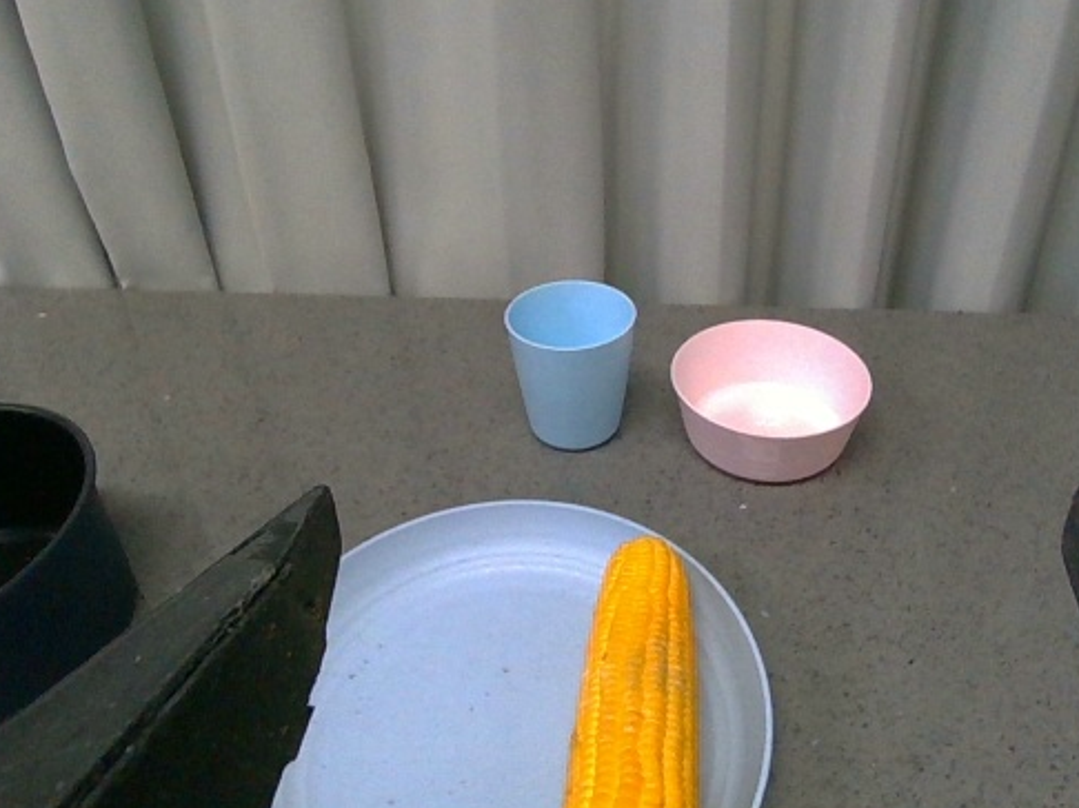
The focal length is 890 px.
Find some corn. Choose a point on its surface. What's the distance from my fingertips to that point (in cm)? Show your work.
Where the fingertips would meet: pixel (681, 509), depth ≈ 10.0 cm
Corn: pixel (633, 778), depth ≈ 31.0 cm
Ahead = object depth - fingertip depth = 31.0 - 10.0 = 21.0 cm
Right of the fingertips ≈ 0.0 cm
Down from the fingertips ≈ 14.3 cm
Distance = √(ahead² + right² + down²) = √(21.0² + 0.0² + 14.3²) = 25.4 cm
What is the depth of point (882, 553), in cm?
47.2
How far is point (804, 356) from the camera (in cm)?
58.1
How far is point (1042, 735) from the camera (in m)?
0.38
